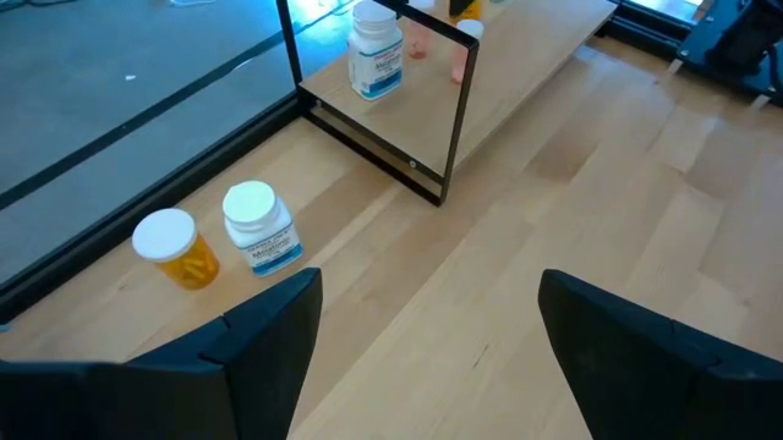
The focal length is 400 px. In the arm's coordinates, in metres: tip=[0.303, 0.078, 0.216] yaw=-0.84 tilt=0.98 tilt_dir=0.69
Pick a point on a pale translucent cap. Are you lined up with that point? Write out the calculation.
Pale translucent cap: at (164, 232)
Where the gripper would land if lowered vertically: (388, 427)
Error right in the image ≈ -0.176 m
Error up in the image ≈ 0.120 m
Image right, in the arm's axes = (cos(yaw), sin(yaw)) = (cos(-0.84), sin(-0.84)) = (0.667, -0.745)
Image up, in the arm's axes = (-sin(yaw), cos(yaw)) = (0.745, 0.667)
Move = error right × image right + error up × image up = -0.176 × (0.667, -0.745) + 0.120 × (0.745, 0.667) = (-0.028, 0.211) m
New position = tip + move = (0.303, 0.078) + (-0.028, 0.211) = (0.275, 0.289) m
Length of the move = √((-0.028)² + 0.211²) = 0.213 m
Lined up (within 0.02 m)? 0.213 ≥ 0.02, so no
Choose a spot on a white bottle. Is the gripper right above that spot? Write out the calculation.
White bottle: at (259, 221)
Where the gripper would land if lowered vertically: (388, 427)
Error right in the image ≈ -0.102 m
Error up in the image ≈ 0.125 m
Image right, in the arm's axes = (cos(yaw), sin(yaw)) = (cos(-0.84), sin(-0.84)) = (0.667, -0.745)
Image up, in the arm's axes = (-sin(yaw), cos(yaw)) = (0.745, 0.667)
Move = error right × image right + error up × image up = -0.102 × (0.667, -0.745) + 0.125 × (0.745, 0.667) = (0.025, 0.159) m
New position = tip + move = (0.303, 0.078) + (0.025, 0.159) = (0.328, 0.237) m
Length of the move = √(0.025² + 0.159²) = 0.161 m
Lined up (within 0.02 m)? 0.161 ≥ 0.02, so no
